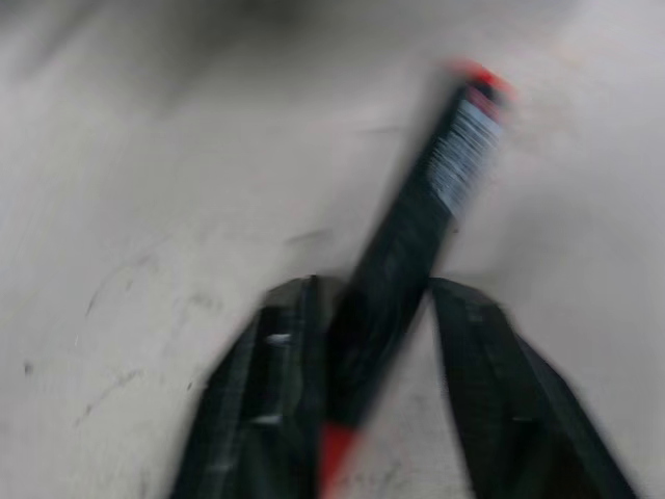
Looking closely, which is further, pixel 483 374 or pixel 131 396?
pixel 131 396

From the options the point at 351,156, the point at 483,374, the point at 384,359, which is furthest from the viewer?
the point at 351,156

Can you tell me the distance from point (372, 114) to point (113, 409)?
3.97 inches

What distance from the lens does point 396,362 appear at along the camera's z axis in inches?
3.62

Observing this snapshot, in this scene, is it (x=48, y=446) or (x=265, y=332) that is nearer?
(x=265, y=332)

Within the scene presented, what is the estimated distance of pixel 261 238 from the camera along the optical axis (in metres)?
0.110

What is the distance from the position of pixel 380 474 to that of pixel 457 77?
104 mm

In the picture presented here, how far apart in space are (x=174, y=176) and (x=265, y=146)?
0.027m

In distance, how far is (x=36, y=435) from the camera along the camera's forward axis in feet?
0.320

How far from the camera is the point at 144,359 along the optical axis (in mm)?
103

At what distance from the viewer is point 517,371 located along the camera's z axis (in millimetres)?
67

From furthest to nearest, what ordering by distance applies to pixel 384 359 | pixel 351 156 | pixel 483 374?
pixel 351 156
pixel 384 359
pixel 483 374

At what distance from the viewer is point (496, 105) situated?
111mm

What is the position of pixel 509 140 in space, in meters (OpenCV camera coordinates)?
(0.049, -0.030, 0.111)

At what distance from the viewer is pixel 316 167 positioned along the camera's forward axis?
0.366ft

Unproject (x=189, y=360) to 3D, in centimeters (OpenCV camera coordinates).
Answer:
(-3.5, 2.8, 10.4)

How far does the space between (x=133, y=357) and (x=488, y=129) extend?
0.362 feet

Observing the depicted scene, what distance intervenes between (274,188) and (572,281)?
79 mm

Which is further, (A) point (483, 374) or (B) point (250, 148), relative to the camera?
(B) point (250, 148)

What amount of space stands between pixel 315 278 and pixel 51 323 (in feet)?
0.231

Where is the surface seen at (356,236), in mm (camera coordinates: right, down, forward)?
(8, -3, 110)

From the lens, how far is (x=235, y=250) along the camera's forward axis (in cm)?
10.9

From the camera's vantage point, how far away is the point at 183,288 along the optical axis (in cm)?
10.8
